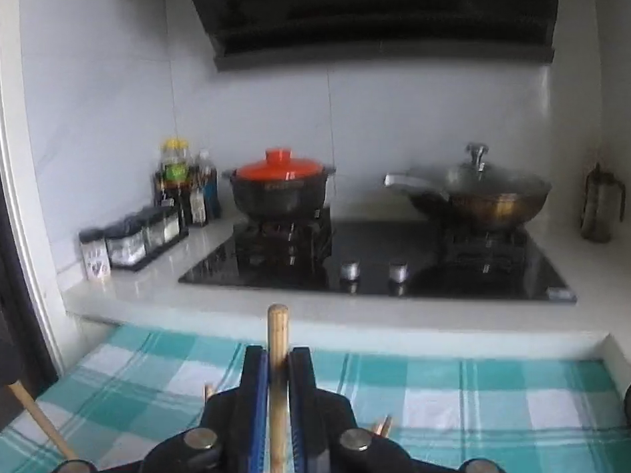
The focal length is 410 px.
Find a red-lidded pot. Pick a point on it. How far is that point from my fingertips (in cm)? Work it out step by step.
Where the fingertips would meet: pixel (278, 361), depth ≈ 12.9 cm
Red-lidded pot: pixel (283, 186), depth ≈ 82.8 cm
Ahead = object depth - fingertip depth = 82.8 - 12.9 = 69.9 cm
Right of the fingertips ≈ 1.6 cm
Down from the fingertips ≈ -16.3 cm
Straight-line distance = √(ahead² + right² + down²) = √(69.9² + 1.6² + (-16.3)²) = 71.8 cm
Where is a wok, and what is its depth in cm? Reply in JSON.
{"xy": [480, 195], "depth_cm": 64.4}
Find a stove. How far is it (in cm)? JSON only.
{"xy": [313, 255], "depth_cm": 86.7}
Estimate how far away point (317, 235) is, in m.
0.906
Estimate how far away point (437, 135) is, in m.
1.002
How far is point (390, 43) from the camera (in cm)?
87.7
